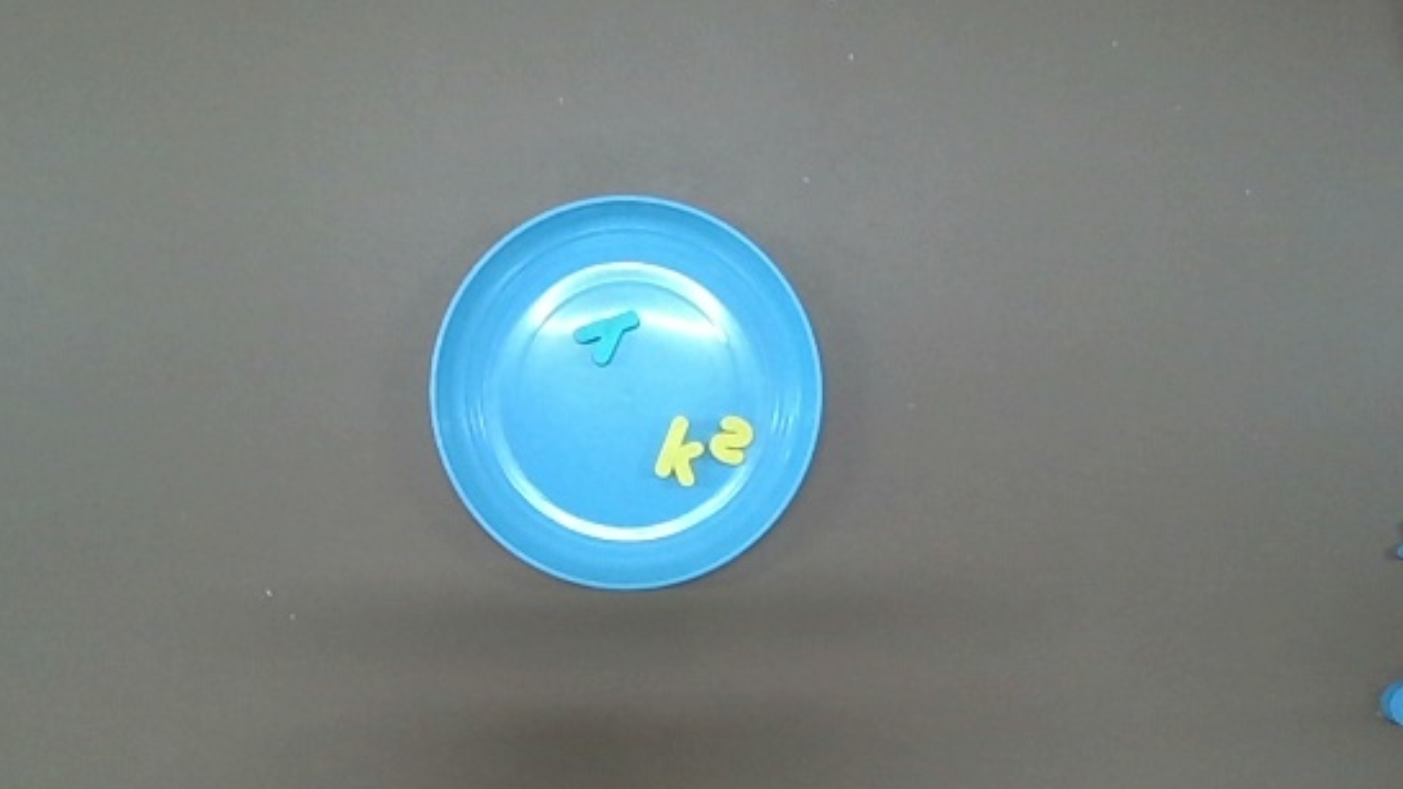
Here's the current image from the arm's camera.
the blue plate at (628, 386) width	7.7 in
